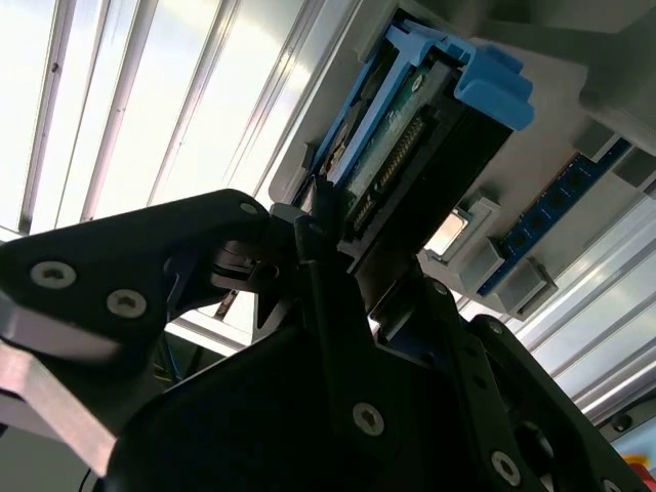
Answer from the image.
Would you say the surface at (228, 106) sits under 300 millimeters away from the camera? Yes.
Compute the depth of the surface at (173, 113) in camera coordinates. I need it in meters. 0.254 meters.
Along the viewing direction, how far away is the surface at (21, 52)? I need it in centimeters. 24.0 centimeters.
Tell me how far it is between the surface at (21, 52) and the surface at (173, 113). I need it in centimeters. 9.3 centimeters.
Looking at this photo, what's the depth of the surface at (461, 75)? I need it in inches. 3.6 inches.
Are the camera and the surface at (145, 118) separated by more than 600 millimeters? No.
